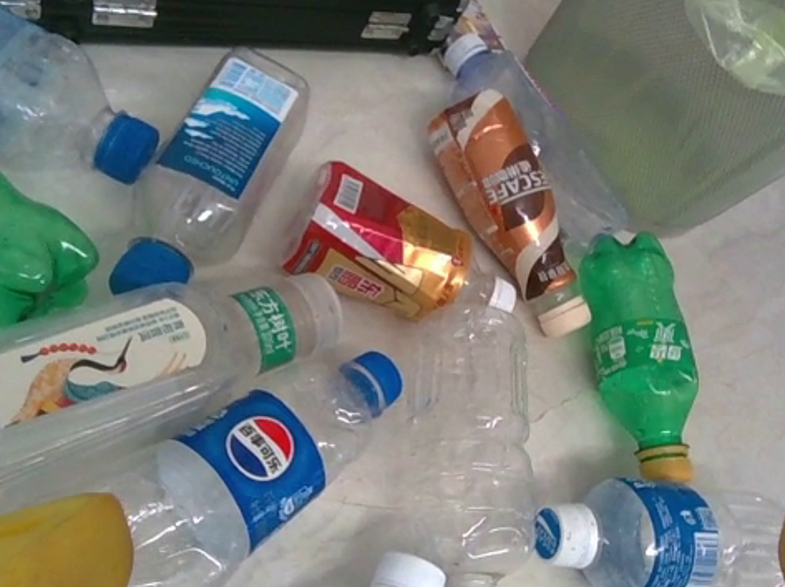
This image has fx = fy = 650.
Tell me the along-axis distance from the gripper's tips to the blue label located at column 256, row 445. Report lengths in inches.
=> 5.3
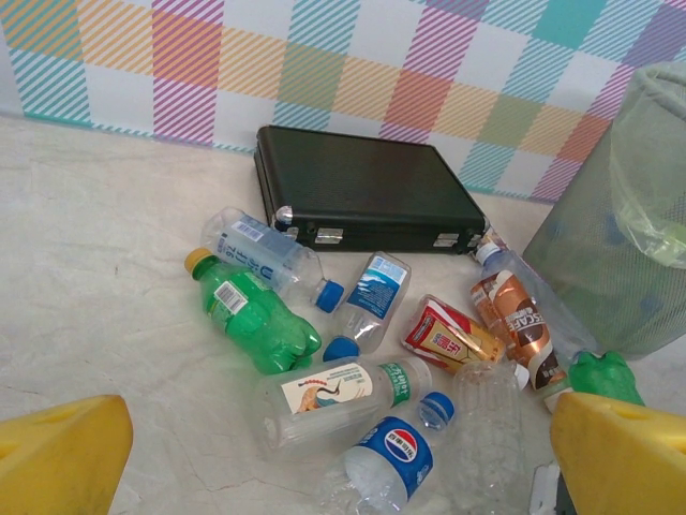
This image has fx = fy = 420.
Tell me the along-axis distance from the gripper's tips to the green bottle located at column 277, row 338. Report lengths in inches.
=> 9.0
